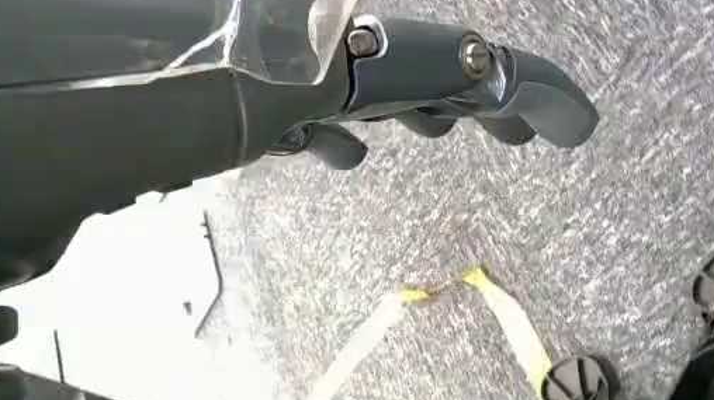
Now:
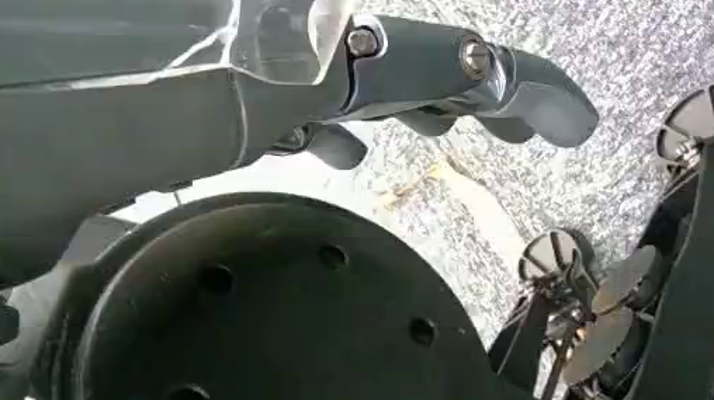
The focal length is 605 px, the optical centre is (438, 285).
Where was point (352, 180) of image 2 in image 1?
[383, 271]
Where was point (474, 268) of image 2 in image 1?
[497, 378]
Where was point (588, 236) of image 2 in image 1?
[615, 366]
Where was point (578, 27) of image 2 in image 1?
[623, 162]
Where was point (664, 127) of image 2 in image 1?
[701, 273]
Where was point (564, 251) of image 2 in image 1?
[589, 379]
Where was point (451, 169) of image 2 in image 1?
[485, 277]
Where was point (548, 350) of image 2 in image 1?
out of view
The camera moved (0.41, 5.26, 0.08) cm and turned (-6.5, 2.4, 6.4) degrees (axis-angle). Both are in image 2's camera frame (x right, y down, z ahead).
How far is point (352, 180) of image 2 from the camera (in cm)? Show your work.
Match in image 1: (383, 271)
Lens distortion: small
Without the rotation = (383, 271) rotated by (6.5, -2.4, -6.4) degrees = (352, 210)
Disparity in y = 210 - 180 = 30 px
Pixels from centre = 210 - 285 = -75 px
Depth = (focal length · move down - pixels from centre · move ahead) / disparity = (605 · 5.26 - (-75) · 0.08) / 30 = (3182.3 - (-6)) / 30 = 3188.3 / 30 = 106.3 cm
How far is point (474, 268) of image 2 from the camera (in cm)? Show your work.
Match in image 1: (497, 378)
Lens distortion: small
Without the rotation = (497, 378) rotated by (6.5, -2.4, -6.4) degrees = (477, 303)
Disparity in y = 303 - 268 = 35 px
Pixels from centre = 303 - 285 = 18 px
Depth = (focal length · move down - pixels from centre · move ahead) / disparity = (605 · 5.26 - 18 · 0.08) / 35 = (3182.3 - 1.44) / 35 = 3180.86 / 35 = 90.9 cm
